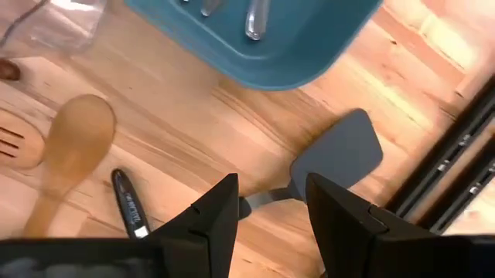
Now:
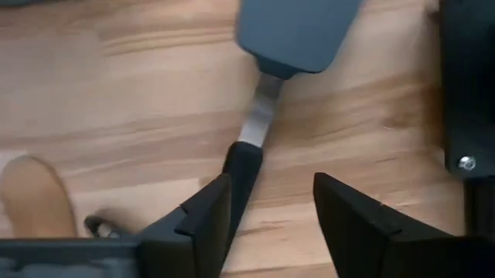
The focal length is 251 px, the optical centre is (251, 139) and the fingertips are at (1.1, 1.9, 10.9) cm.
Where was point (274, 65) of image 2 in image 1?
[293, 189]
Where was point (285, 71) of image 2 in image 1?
[294, 195]
